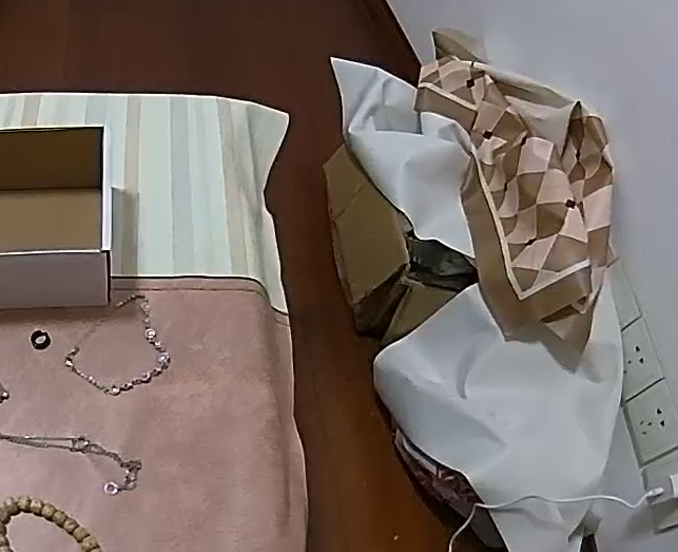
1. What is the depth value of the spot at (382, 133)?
96.9 cm
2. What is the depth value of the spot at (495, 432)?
79.2 cm
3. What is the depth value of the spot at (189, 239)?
50.9 cm
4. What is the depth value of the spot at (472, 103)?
101.6 cm
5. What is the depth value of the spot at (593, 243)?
82.0 cm
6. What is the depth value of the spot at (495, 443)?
77.9 cm
